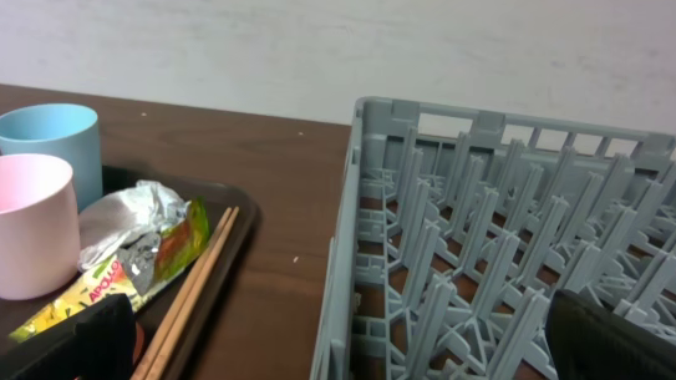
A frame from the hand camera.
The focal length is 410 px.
**Question:** point (643, 33) vs point (1, 267), which is further away
**Answer:** Point (643, 33)

**Question:** Compute the depth of point (295, 140) in camera coordinates. Roughly is fine.
**Answer:** Roughly 0.55m

**Question:** Tell me if point (573, 156) is beyond 0.6m from the camera.
**Answer:** No

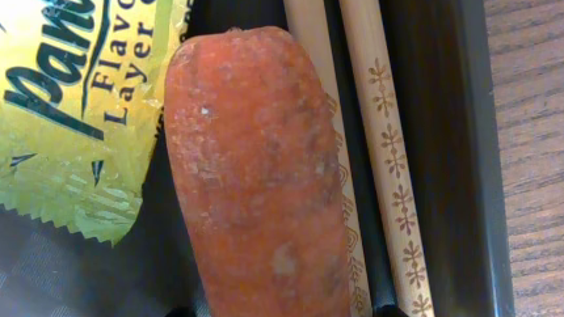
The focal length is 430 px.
**Question:** point (295, 106) vs point (484, 64), which is further away
**Answer:** Point (484, 64)

**Question:** Compute the depth of point (30, 41) in camera coordinates. Roughly is fine.
**Answer:** Roughly 0.08m

**Question:** Tell me if point (214, 180) is beyond 0.044m from the camera.
**Answer:** Yes

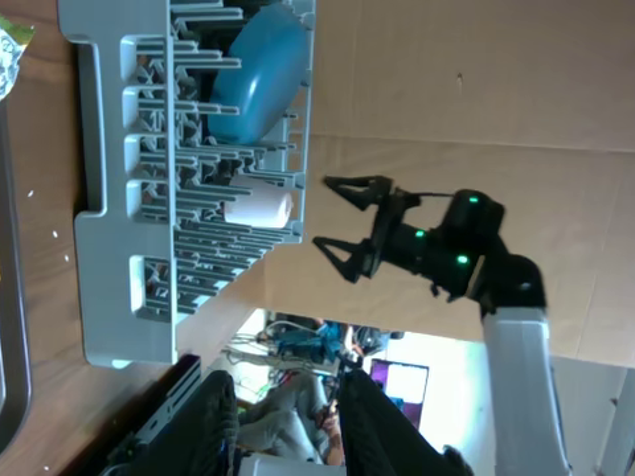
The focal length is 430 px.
**Question:** point (566, 296) vs point (605, 435), which is further away
**Answer:** Point (605, 435)

**Question:** Compute the depth of point (99, 222) in camera coordinates. Roughly is fine.
**Answer:** Roughly 0.38m

**Question:** Tell me if point (128, 263) is beyond 0.6m from the camera.
**Answer:** No

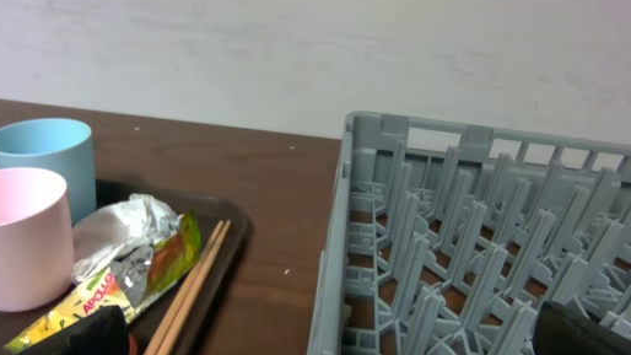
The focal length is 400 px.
**Question:** point (172, 152) vs point (241, 192), which is further away
**Answer:** Point (172, 152)

**Question:** Compute the depth of point (339, 220) in camera coordinates. Roughly is fine.
**Answer:** Roughly 0.25m

**Question:** Tell me if point (231, 30) is beyond 0.3m from the camera.
**Answer:** Yes

